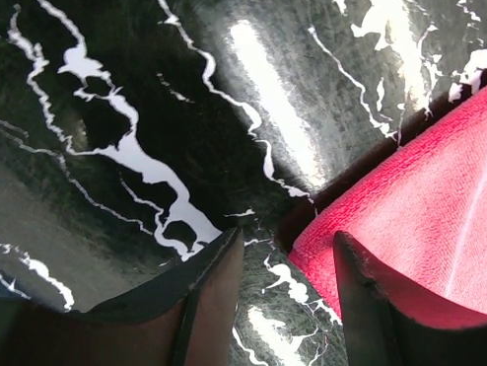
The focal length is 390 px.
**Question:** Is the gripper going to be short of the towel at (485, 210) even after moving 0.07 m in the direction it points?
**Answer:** nope

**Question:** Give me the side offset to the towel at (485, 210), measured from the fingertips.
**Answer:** right by 0.096 m

